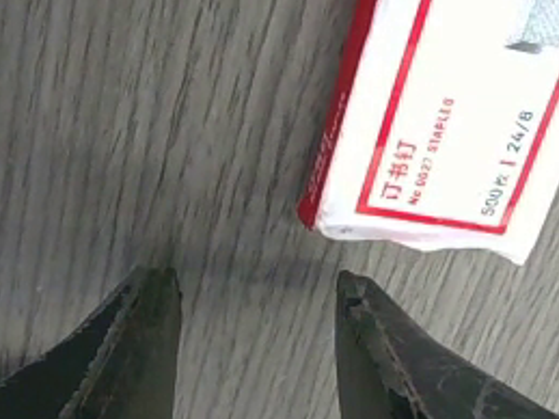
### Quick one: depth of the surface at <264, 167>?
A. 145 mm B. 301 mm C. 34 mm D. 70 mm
A

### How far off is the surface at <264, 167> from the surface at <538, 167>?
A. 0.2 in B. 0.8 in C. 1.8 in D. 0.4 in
C

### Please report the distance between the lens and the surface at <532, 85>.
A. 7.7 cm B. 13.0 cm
B

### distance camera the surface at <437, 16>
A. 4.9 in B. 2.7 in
A

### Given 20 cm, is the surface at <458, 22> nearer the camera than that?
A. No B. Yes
B

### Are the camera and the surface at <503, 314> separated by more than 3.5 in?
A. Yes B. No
A

